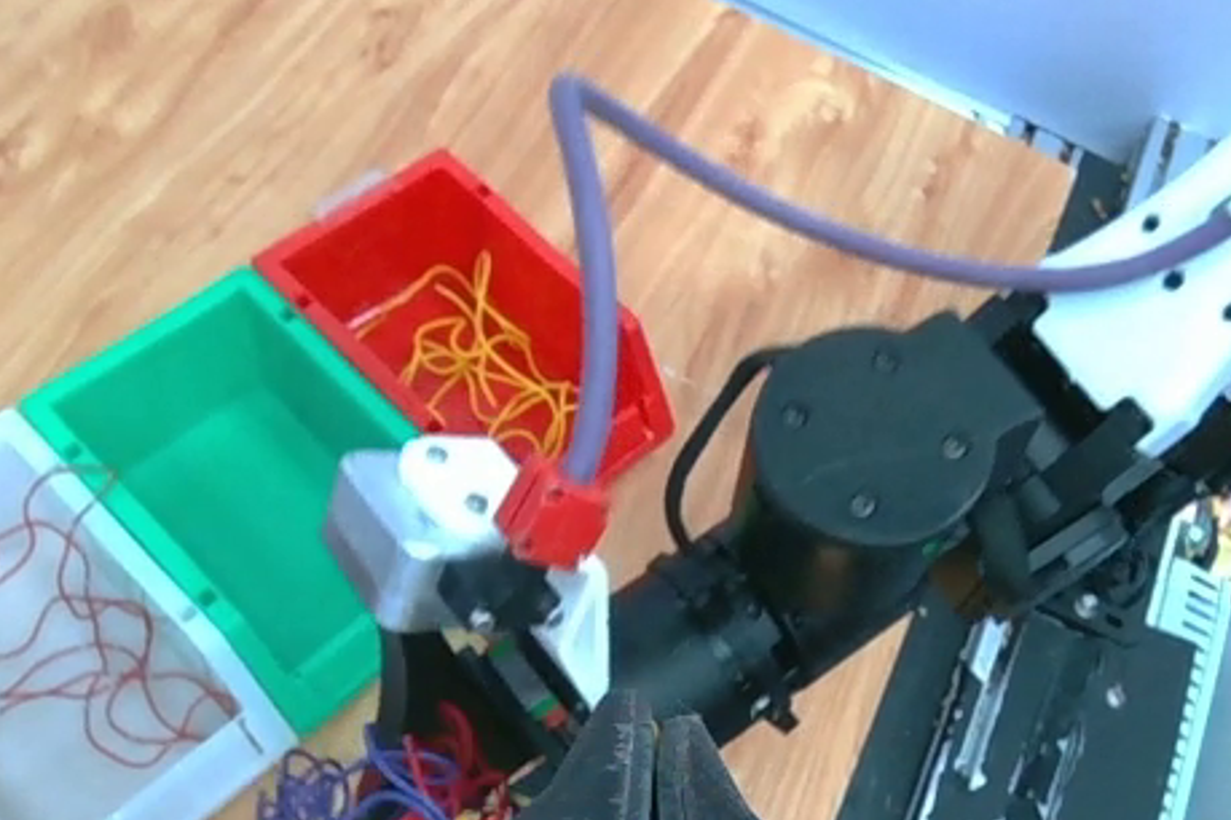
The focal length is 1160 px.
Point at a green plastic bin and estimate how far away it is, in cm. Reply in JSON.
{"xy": [215, 408], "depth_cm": 58.0}
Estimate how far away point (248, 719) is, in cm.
48.2
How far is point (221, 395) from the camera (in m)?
0.573
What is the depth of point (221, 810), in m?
0.510
